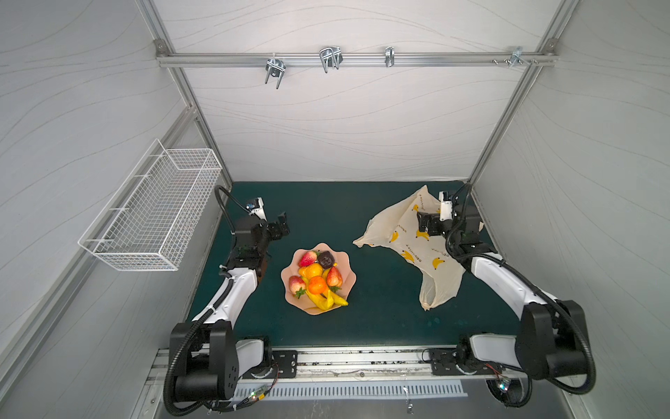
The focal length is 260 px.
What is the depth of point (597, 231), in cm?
66.9
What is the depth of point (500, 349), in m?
0.56
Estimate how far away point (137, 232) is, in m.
0.67
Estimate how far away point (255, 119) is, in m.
1.02
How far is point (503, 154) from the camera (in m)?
1.06
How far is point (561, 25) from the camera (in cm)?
76.4
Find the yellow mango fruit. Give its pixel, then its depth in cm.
(314, 270), 88.0 cm
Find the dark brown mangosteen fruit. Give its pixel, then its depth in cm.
(326, 259), 89.6 cm
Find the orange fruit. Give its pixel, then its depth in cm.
(317, 285), 83.0 cm
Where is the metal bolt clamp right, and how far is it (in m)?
(516, 57), 0.791 m
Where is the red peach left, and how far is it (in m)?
(297, 285), 0.844 m
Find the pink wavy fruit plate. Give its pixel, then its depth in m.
(319, 282), 0.836 m
